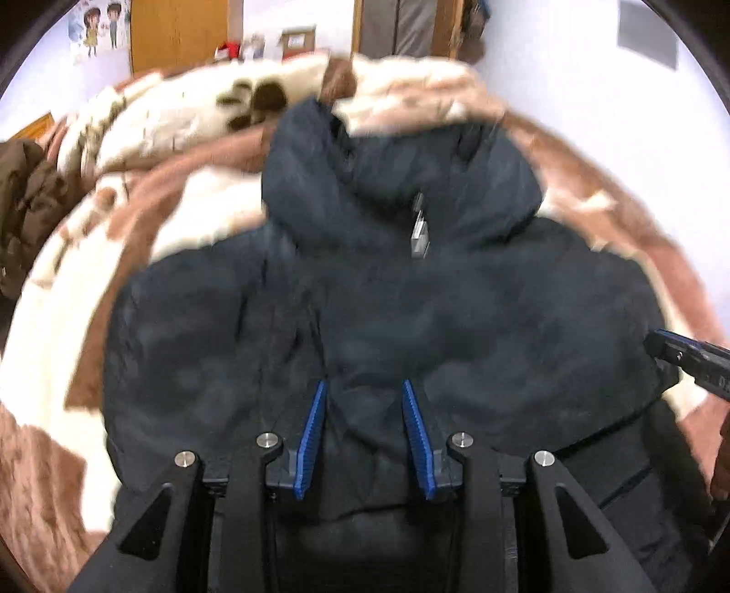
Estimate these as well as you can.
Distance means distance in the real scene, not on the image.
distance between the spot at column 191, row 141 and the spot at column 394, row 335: 48.5 cm.
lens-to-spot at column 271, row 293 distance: 15.4 cm.
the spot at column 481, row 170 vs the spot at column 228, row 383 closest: The spot at column 228, row 383.
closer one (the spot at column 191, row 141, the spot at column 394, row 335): The spot at column 394, row 335.
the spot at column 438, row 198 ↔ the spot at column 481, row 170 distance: 6.5 cm.
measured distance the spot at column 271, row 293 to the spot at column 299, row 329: 3.0 cm.
